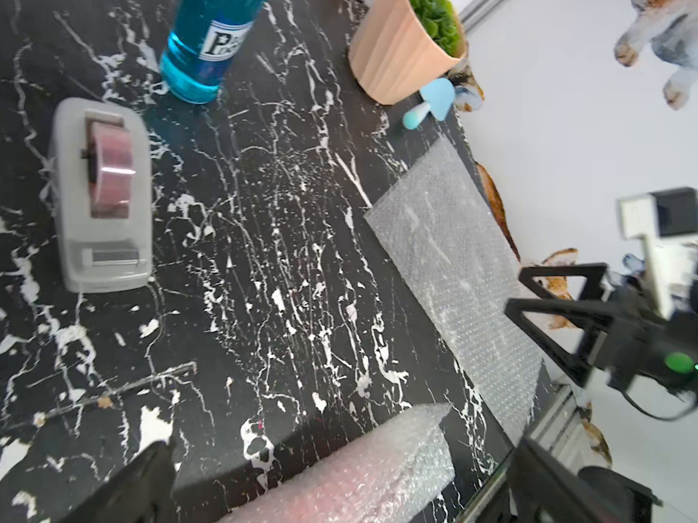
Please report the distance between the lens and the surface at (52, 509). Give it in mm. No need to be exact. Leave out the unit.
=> 203
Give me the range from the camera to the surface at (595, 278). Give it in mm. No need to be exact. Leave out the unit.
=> 339
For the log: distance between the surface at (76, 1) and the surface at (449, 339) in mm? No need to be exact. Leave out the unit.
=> 519
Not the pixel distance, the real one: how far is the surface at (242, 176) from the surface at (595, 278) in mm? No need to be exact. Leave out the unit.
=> 360
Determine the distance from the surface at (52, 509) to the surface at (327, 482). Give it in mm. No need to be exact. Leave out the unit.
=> 171
